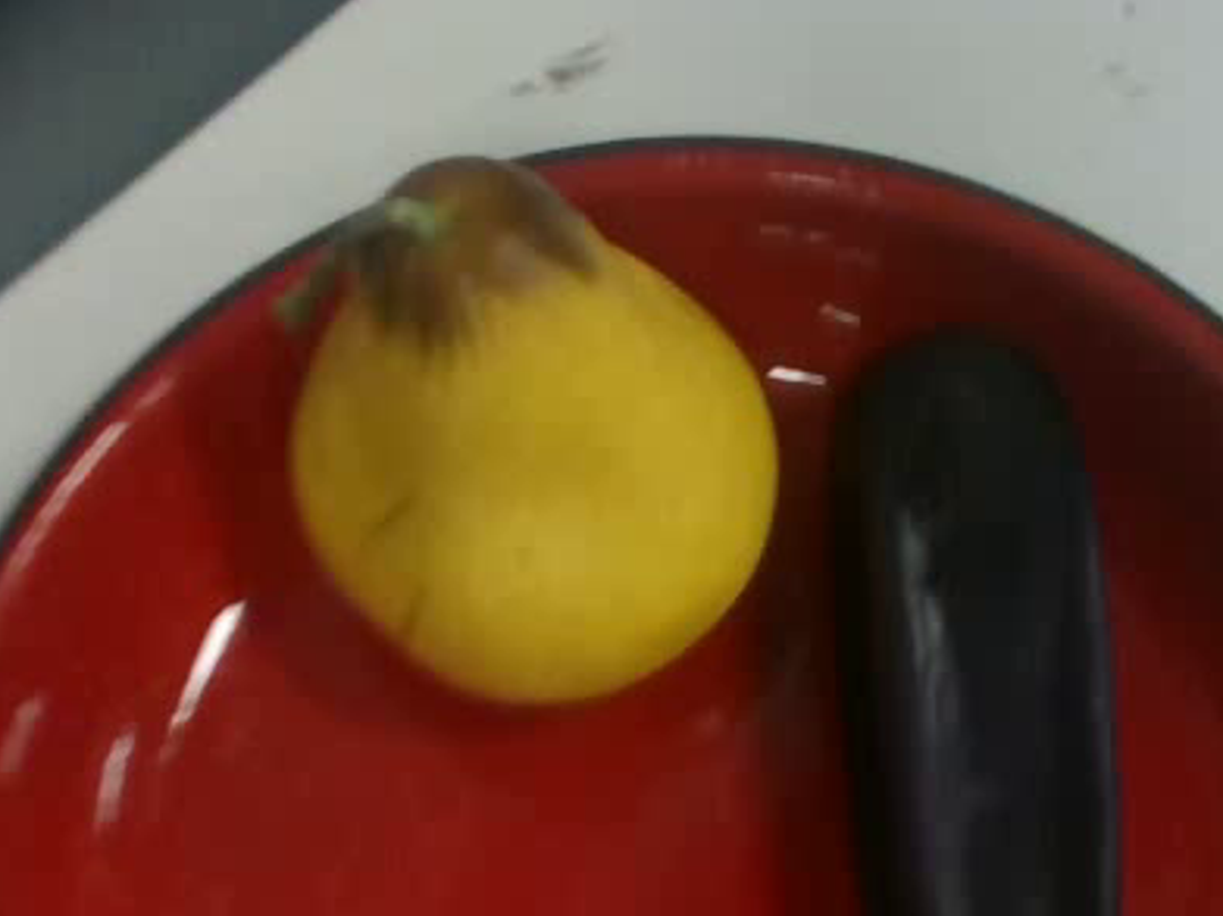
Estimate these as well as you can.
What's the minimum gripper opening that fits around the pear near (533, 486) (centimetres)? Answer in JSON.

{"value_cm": 7.5}

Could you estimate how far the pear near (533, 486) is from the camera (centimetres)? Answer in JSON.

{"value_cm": 24.8}

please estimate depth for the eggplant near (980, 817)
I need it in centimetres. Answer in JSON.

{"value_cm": 26.6}

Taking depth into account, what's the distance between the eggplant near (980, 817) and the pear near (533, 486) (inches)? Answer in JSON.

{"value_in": 3.1}

